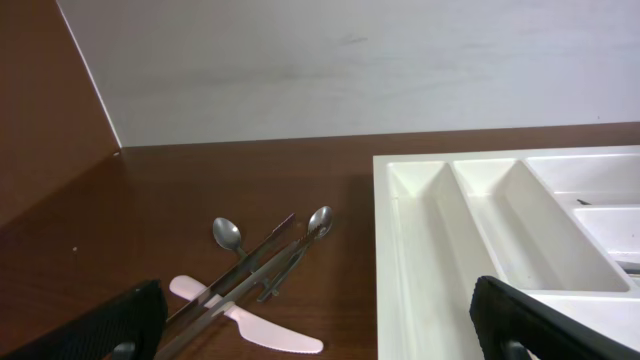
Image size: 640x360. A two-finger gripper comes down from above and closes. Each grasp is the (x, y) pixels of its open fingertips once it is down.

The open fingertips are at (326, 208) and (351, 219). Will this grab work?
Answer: No

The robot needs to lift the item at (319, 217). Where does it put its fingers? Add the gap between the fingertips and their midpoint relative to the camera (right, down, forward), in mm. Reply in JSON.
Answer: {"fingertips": [[309, 214], [334, 225]], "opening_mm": 40, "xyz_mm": [0, 48, 396]}

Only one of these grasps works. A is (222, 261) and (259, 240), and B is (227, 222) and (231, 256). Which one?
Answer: B

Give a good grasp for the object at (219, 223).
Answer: [[211, 255], [241, 223]]

